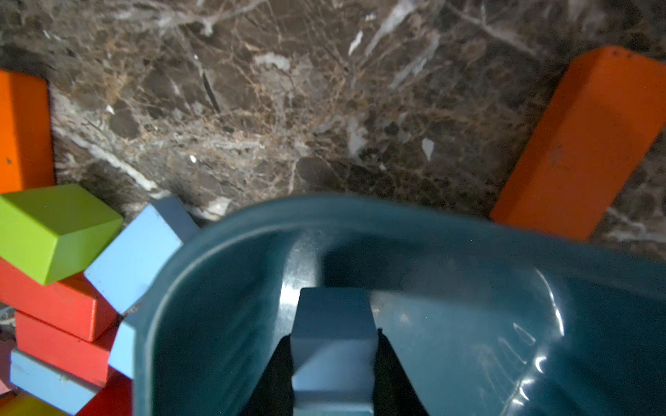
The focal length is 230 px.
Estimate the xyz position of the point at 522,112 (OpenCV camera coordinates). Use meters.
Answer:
(0.077, -0.037, 0.092)

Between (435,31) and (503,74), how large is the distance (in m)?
0.031

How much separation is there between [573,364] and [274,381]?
0.432 ft

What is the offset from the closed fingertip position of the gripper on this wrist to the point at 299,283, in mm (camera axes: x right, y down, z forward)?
(-16, -18, 23)

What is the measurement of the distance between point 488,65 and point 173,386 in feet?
0.487

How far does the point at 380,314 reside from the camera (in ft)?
0.384

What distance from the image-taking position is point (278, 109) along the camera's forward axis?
0.104 metres

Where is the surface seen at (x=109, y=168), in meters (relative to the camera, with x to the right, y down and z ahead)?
(-0.116, -0.022, 0.122)

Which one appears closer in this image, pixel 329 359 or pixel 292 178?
pixel 329 359

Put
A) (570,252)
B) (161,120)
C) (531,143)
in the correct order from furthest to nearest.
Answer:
(161,120)
(531,143)
(570,252)

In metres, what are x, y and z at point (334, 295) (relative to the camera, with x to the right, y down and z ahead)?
(0.002, 0.032, 0.098)

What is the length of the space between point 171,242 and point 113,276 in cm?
4.2

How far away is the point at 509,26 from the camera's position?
86 millimetres

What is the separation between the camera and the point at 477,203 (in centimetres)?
10.3

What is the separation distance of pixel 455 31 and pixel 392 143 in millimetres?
44

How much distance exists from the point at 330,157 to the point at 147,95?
0.091 metres

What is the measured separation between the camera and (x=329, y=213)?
42mm

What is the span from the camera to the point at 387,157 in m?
0.103

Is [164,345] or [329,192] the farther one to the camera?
[329,192]

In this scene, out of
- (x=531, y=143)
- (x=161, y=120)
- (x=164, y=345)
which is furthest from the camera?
(x=161, y=120)

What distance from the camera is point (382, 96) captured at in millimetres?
97

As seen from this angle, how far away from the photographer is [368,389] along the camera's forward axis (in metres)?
0.080

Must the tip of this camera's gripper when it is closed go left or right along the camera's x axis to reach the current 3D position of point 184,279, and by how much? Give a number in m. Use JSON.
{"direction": "left", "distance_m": 0.033}

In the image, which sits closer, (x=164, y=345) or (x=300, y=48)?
(x=164, y=345)

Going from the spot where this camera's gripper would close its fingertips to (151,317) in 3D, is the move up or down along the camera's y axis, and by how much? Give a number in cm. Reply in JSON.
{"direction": "up", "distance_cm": 2.8}

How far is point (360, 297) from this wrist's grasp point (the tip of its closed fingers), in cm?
2.2

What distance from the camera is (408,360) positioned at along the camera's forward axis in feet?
0.399
